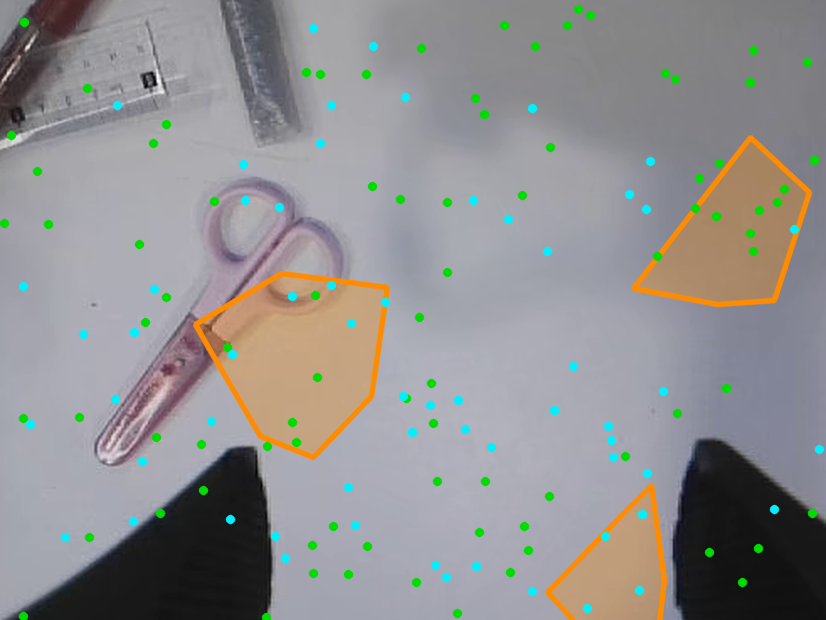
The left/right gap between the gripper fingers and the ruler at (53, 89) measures fourteen centimetres to the left.
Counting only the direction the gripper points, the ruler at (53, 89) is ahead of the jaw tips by twenty centimetres.
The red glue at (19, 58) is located twenty-five centimetres from the end effector's fingertips.
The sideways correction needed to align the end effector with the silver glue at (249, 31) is seven centimetres to the left.
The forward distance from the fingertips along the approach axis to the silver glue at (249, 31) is nineteen centimetres.
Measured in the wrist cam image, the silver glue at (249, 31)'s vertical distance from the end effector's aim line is four centimetres up.
